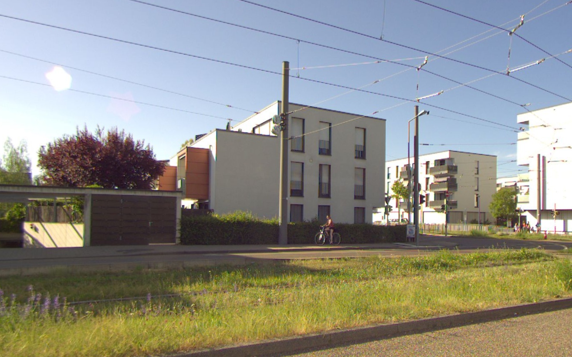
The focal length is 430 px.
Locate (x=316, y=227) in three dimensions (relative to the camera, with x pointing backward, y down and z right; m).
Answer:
(-25.36, 2.78, 1.86)

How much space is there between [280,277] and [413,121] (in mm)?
26092

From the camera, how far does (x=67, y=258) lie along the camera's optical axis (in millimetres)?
13857

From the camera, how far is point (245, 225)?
23.2 metres

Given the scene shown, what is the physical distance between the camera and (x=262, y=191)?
28.1m

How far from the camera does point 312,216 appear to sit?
25950 millimetres

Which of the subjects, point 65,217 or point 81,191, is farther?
point 65,217

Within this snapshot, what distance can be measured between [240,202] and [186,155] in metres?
4.37

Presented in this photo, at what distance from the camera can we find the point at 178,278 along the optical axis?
964 cm

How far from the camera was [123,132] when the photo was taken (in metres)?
28.8

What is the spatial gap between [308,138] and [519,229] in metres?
24.3

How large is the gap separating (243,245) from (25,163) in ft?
140

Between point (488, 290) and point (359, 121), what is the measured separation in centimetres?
2590

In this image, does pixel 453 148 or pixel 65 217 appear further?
pixel 453 148

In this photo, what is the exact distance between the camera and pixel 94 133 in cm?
2843

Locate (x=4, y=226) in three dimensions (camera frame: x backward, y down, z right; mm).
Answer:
(-36635, 3864, -23390)

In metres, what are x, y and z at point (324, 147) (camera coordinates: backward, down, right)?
(-30.88, -2.11, 2.76)

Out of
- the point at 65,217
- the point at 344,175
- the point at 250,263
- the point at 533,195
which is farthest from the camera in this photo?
the point at 533,195

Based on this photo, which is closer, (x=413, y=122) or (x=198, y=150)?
(x=198, y=150)

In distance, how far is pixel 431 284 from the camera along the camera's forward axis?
759 cm

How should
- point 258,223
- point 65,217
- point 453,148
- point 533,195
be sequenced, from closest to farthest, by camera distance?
point 258,223 < point 65,217 < point 533,195 < point 453,148

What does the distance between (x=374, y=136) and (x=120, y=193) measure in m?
19.6

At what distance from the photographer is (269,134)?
28.6 metres
